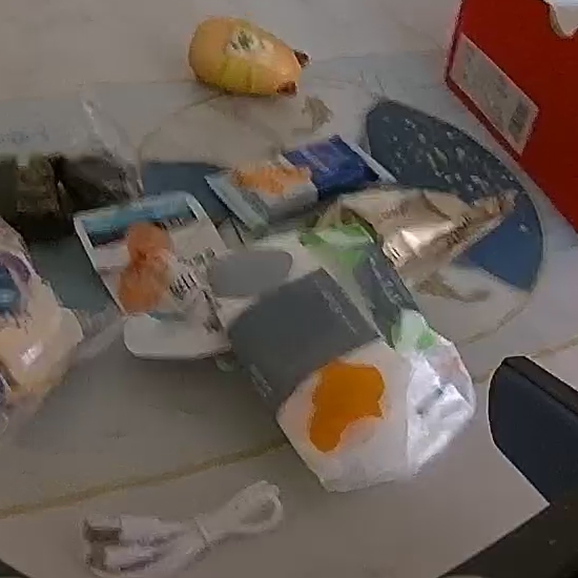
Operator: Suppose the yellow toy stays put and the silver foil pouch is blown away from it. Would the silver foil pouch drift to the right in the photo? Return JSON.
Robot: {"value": "yes"}
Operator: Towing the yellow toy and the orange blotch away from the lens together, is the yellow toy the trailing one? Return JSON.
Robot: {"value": "no"}
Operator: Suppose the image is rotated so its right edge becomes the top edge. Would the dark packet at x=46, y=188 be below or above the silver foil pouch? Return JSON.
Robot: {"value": "below"}
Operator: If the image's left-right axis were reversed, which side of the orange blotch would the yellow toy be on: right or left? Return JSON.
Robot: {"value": "right"}
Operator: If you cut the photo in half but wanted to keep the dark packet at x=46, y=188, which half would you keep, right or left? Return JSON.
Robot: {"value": "left"}
